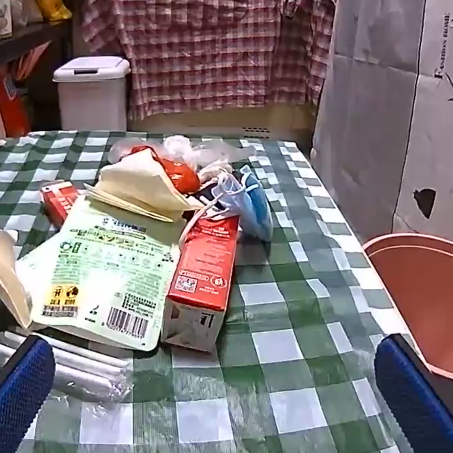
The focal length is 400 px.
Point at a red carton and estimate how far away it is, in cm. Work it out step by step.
Location: (195, 306)
Endpoints: (173, 275), (230, 286)
Size in the image = sqrt((230 - 173)**2 + (286 - 275)**2) = 58 px
Real size ~ 3.9 cm
Depth = focal length * real size / size in the image = 400 * 3.9 / 58 = 26.9 cm
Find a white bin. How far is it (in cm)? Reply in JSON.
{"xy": [90, 85], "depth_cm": 97.6}
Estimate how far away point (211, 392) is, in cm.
24.7
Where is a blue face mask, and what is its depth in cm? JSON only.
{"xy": [242, 197], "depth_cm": 34.1}
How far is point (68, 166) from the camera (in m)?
0.520
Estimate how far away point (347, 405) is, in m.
0.241
